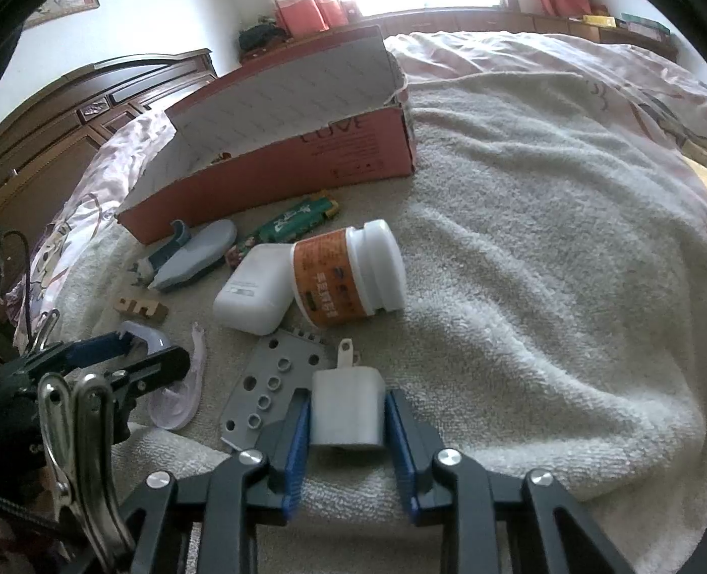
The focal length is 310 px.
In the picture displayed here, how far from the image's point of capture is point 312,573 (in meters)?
0.075

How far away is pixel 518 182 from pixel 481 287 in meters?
0.089

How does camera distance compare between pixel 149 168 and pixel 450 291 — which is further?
pixel 149 168

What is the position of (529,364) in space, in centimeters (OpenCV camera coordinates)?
(6.9, 2.9, 10.5)

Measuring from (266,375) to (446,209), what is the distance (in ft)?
0.436

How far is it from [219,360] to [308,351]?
56 millimetres

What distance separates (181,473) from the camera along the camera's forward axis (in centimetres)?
9.6

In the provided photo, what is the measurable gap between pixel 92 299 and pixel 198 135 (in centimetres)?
23.8

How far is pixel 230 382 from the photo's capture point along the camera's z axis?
143 mm

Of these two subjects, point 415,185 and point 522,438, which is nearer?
point 522,438

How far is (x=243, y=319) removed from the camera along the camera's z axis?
14.3 centimetres

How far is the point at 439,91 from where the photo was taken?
11.09 inches

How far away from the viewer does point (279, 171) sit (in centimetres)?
19.9

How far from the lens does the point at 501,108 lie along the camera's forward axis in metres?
0.232

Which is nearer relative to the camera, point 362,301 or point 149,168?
point 362,301

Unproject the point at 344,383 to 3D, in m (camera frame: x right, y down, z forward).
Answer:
(-0.003, 0.033, 0.104)

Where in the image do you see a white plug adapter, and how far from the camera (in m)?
(349, 404), 0.098 m

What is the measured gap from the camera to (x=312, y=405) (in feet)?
0.336
